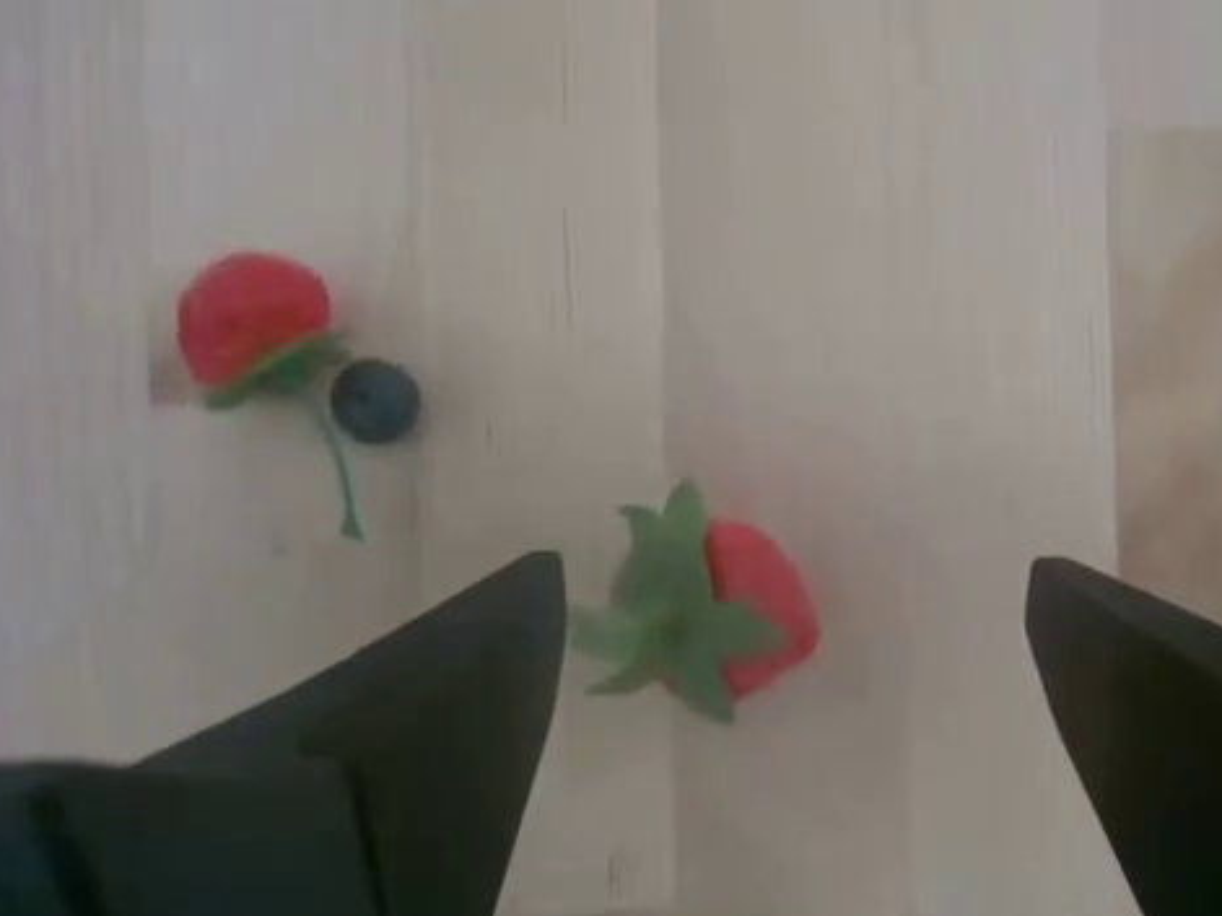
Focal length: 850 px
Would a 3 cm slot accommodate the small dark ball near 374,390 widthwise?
yes
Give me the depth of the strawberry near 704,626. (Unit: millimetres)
152
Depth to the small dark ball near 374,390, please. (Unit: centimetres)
15.5
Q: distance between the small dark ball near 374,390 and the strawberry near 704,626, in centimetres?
7.4
